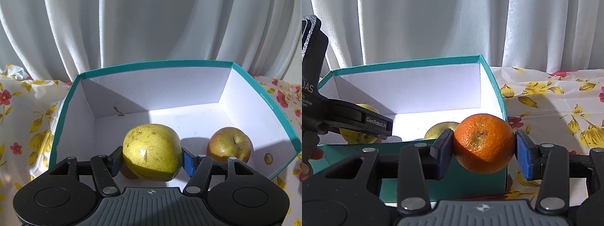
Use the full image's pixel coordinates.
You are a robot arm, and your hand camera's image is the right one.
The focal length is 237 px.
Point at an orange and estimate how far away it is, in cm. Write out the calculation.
Pixel: (484, 143)
Edge pixels: (453, 143), (514, 143)
Apparent size = 514 − 453 = 61 px
True size ≈ 3.2 cm
Distance from the camera = focal length × true size ÷ apparent size = 237 × 3.2 ÷ 61 = 12.4 cm
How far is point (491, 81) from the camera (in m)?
0.338
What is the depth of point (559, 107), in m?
0.441
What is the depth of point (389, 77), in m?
0.397
